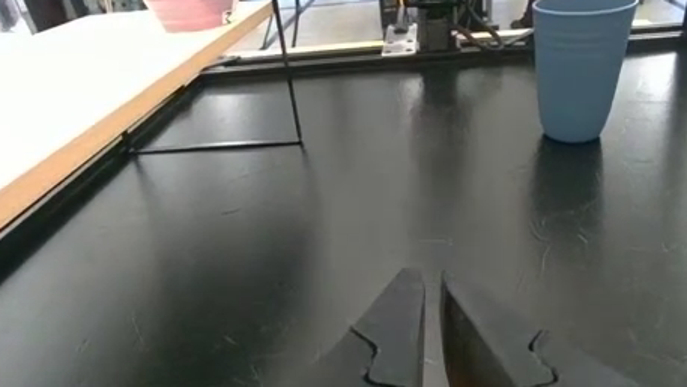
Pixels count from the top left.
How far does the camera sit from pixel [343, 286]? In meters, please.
About 0.332 meters.

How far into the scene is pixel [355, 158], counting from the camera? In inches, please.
About 19.4 inches.

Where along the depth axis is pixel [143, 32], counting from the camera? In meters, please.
About 0.416 meters.

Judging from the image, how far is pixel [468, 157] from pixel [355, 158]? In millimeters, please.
About 112 millimeters.

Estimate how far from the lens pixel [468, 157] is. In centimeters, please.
About 46.1 centimeters.

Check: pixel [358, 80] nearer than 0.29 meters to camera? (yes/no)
No.

